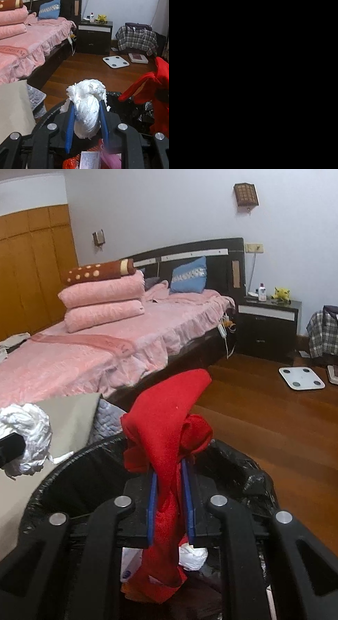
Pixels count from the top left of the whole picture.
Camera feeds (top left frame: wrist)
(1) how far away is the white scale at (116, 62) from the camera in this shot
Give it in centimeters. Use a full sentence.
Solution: The camera sees the white scale at (116, 62) at a depth of 161.6 centimeters.
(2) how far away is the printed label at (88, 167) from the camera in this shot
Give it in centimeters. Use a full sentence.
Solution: The camera sees the printed label at (88, 167) at a depth of 26.4 centimeters.
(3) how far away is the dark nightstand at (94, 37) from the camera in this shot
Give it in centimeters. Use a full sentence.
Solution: The camera sees the dark nightstand at (94, 37) at a depth of 168.9 centimeters.
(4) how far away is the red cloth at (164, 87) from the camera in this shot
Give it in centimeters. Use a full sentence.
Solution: The camera sees the red cloth at (164, 87) at a depth of 14.8 centimeters.
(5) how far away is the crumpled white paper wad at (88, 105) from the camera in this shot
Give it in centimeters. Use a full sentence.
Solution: The camera sees the crumpled white paper wad at (88, 105) at a depth of 10.7 centimeters.
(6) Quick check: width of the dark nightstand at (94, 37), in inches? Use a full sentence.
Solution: Edge to edge, the dark nightstand at (94, 37) spans 19.6 inches.
